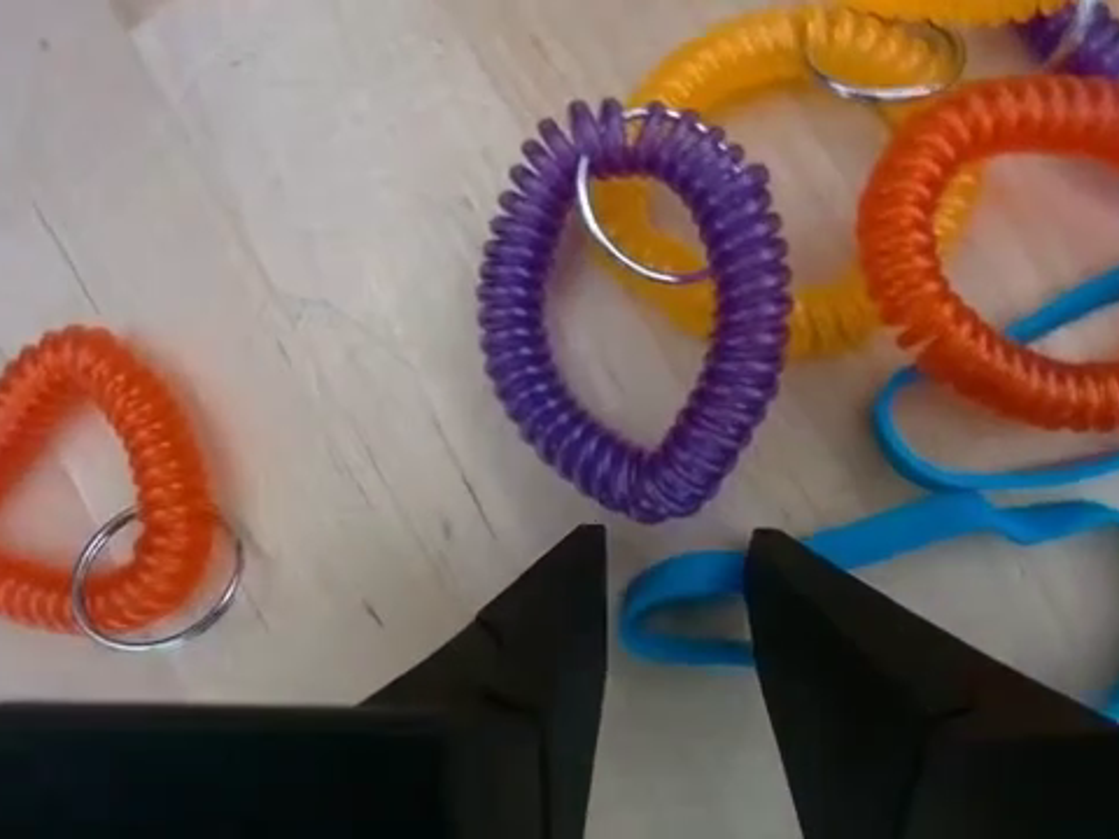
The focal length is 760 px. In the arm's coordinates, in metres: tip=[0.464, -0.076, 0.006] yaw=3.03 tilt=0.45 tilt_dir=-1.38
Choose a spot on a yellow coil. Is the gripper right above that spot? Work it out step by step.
Yellow coil: pixel (784, 94)
Going straight down, the gripper lands at: (670, 561)
Error right in the image ≈ 0.017 m
Error up in the image ≈ 0.063 m
Image right, in the arm's axes = (cos(yaw), sin(yaw)) = (cos(3.03), sin(3.03)) = (-0.994, 0.111)
Image up, in the arm's axes = (-sin(yaw), cos(yaw)) = (-0.111, -0.994)
Move = error right × image right + error up × image up = 0.017 × (-0.994, 0.111) + 0.063 × (-0.111, -0.994) = (-0.024, -0.061) m
Target = tip + move = (0.464, -0.076) + (-0.024, -0.061) = (0.440, -0.137) m
Distance to move = √((-0.024)² + (-0.061)²) = 0.066 m
Lined up (within 0.02 m)? 0.066 ≥ 0.02, so no
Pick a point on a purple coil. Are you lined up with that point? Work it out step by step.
Purple coil: pixel (642, 304)
Going straight down, the gripper lands at: (670, 561)
Error right in the image ≈ -0.003 m
Error up in the image ≈ 0.036 m
Image right, in the arm's axes = (cos(yaw), sin(yaw)) = (cos(3.03), sin(3.03)) = (-0.994, 0.111)
Image up, in the arm's axes = (-sin(yaw), cos(yaw)) = (-0.111, -0.994)
Move = error right × image right + error up × image up = -0.003 × (-0.994, 0.111) + 0.036 × (-0.111, -0.994) = (-0.001, -0.036) m
Target = tip + move = (0.464, -0.076) + (-0.001, -0.036) = (0.463, -0.112) m
Distance to move = √((-0.001)² + (-0.036)²) = 0.036 m
Lined up (within 0.02 m)? 0.036 ≥ 0.02, so no
